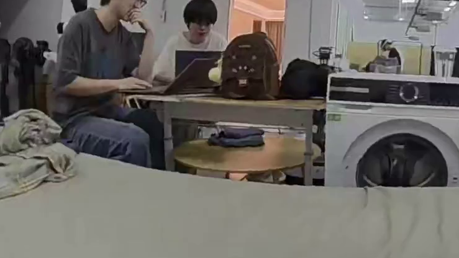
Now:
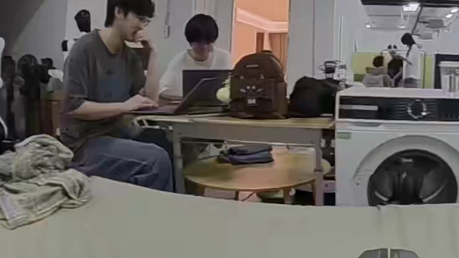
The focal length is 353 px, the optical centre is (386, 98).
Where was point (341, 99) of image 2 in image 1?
[332, 81]
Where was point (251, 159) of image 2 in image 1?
[242, 142]
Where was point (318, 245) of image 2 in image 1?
[301, 221]
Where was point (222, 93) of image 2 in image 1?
[213, 74]
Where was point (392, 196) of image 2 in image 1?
[381, 182]
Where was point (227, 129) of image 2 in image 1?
[218, 109]
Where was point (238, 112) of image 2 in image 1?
[229, 93]
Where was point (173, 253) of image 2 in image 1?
[154, 226]
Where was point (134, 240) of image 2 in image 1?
[117, 212]
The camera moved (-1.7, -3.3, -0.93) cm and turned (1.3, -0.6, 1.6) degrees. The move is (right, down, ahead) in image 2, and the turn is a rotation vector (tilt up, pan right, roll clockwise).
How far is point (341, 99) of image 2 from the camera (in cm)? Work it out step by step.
In image 1: (332, 81)
Lens distortion: small
Without the rotation = (332, 81) rotated by (-1.3, 0.6, -1.6) degrees = (335, 90)
Disparity in y = 90 - 99 = -9 px, too small to triangulate
Estimated depth: about 127.7 cm
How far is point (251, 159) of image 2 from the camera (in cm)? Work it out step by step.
In image 1: (242, 142)
Lens distortion: too large to triangulate
Estimated depth: about 182.3 cm
